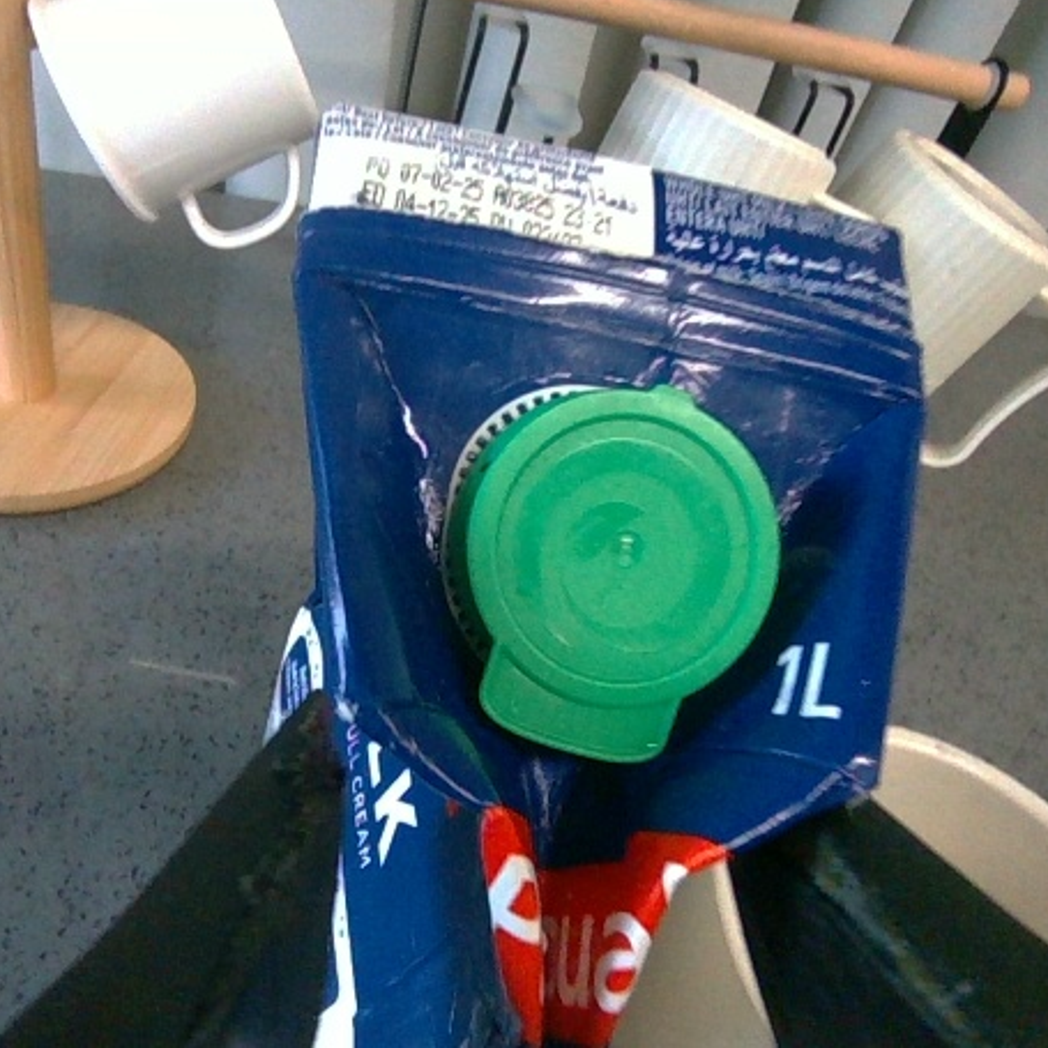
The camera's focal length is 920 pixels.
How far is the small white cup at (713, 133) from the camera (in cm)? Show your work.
Physical span ≈ 7.2 cm
Edge pixels: (621, 110), (835, 165)
Span in pixels = sqrt((835 - 621)^2 + (165 - 110)^2) = 221 px
Distance from the camera = focal length * physical span / span in pixels = 920 * 7.2 / 221 = 30.0 cm
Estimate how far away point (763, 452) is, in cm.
8.6
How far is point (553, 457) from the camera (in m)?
0.079
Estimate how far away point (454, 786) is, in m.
0.073
